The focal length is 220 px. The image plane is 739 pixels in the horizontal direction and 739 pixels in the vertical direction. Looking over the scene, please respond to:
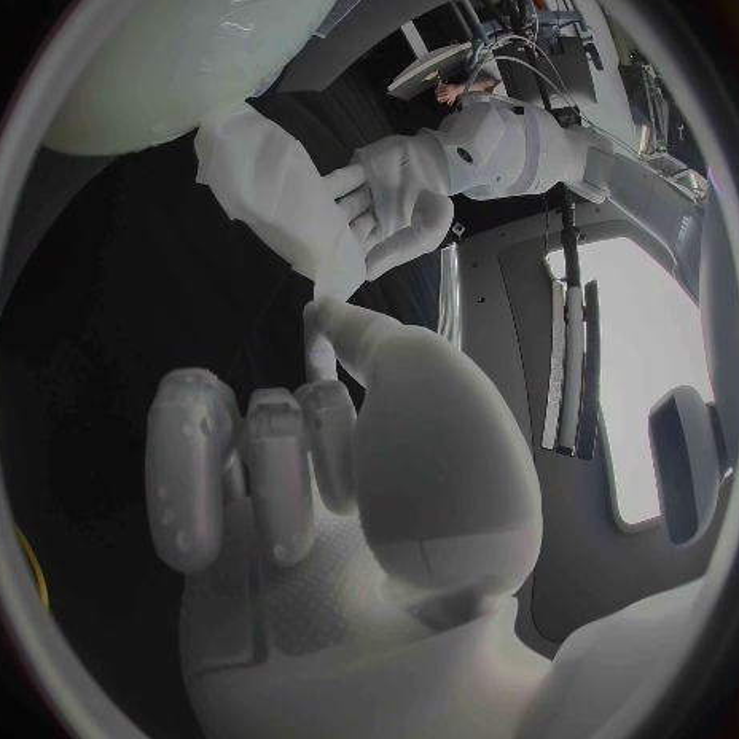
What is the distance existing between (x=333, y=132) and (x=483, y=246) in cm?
226.1

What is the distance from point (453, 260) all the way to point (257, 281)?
2760 mm

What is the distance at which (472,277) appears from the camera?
91.20 inches

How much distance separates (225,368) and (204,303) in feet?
0.48

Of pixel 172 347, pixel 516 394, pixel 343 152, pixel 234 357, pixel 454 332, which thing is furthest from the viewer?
pixel 454 332

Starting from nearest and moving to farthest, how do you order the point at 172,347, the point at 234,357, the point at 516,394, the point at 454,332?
the point at 172,347 < the point at 234,357 < the point at 516,394 < the point at 454,332

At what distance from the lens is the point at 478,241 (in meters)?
2.54

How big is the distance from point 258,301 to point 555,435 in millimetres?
858

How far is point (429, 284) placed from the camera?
2088mm

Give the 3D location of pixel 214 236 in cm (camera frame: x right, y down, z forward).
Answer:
(-42.0, -29.0, 44.6)

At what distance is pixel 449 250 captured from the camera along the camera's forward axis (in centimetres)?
282.7

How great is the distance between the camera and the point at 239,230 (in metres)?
0.51

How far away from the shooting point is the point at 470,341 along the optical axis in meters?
1.94

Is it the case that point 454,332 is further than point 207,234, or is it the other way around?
point 454,332

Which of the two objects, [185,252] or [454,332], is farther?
[454,332]

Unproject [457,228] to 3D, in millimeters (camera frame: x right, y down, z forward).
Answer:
(1264, -1606, 2652)

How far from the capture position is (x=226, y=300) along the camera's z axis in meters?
0.49

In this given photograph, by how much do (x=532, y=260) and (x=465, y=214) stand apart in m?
1.12

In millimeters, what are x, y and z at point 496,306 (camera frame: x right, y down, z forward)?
(1288, -511, 1923)

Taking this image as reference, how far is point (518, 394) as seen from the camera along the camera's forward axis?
142.8 centimetres

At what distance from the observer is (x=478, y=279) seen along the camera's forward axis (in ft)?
7.34

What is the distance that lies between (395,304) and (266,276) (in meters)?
0.90
